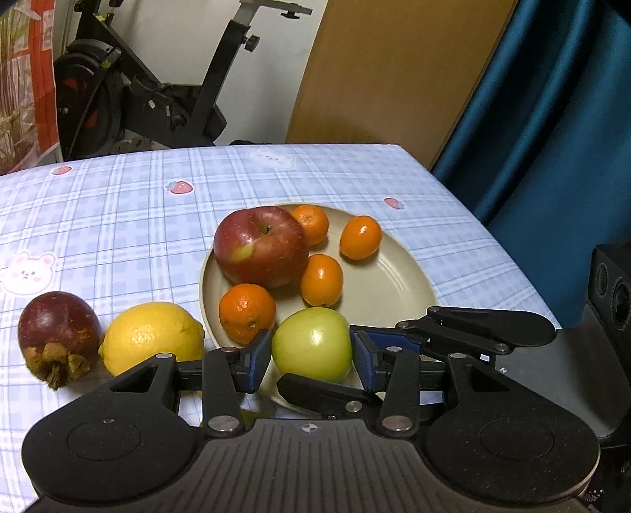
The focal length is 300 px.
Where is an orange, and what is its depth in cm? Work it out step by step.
Location: (246, 309)
Opposite edges: (222, 326), (270, 295)
Apparent size = √((270 - 222)² + (326 - 295)²) = 57 px
Real size ≈ 3.7 cm
Depth = focal length × real size / apparent size = 300 × 3.7 / 57 = 19.5 cm
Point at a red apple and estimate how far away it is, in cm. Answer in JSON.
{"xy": [261, 246], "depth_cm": 18.6}
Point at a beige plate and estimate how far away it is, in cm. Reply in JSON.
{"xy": [386, 289], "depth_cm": 26.1}
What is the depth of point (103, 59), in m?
0.579
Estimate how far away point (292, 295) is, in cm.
23.0
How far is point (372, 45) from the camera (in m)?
0.394
